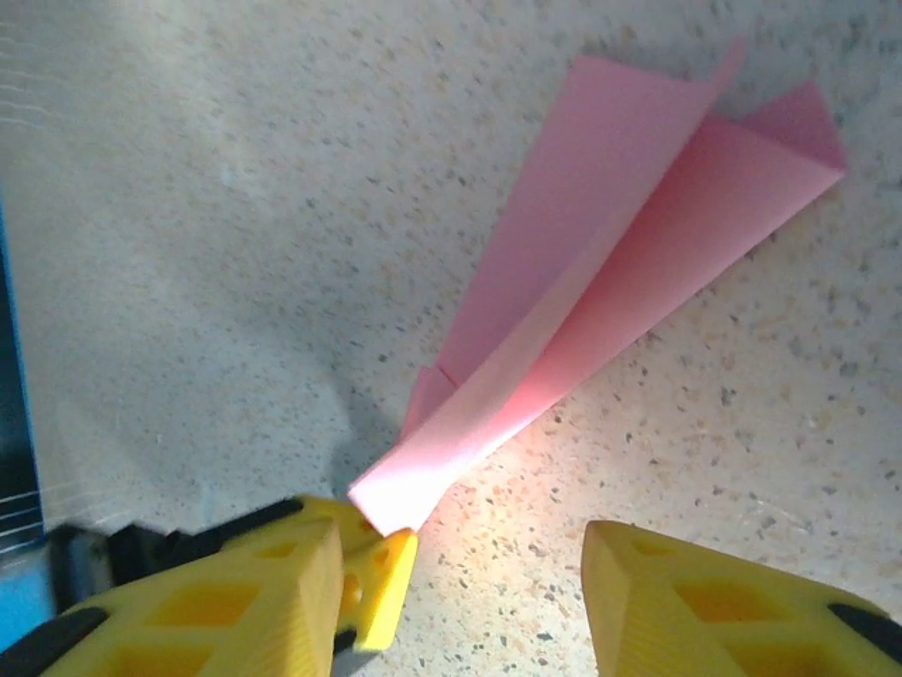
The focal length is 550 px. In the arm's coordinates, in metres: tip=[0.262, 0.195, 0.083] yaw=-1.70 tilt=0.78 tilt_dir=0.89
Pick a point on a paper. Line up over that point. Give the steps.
Paper: pixel (640, 193)
Spot straight below the gripper: (637, 452)
Offset right in the picture ≈ 0.001 m
Offset up in the picture ≈ 0.068 m
Picture right, in the arm's axes = (cos(yaw), sin(yaw)) = (cos(-1.70), sin(-1.70)) = (-0.129, -0.992)
Picture up, in the arm's axes = (-sin(yaw), cos(yaw)) = (0.992, -0.129)
Move = offset right × picture right + offset up × picture up = 0.001 × (-0.129, -0.992) + 0.068 × (0.992, -0.129) = (0.067, -0.010) m
New position = tip + move = (0.262, 0.195) + (0.067, -0.010) = (0.329, 0.185) m
Distance to move = √(0.067² + (-0.010)²) = 0.068 m
Lined up before the move (within 0.02 m)? 0.068 ≥ 0.02, so no
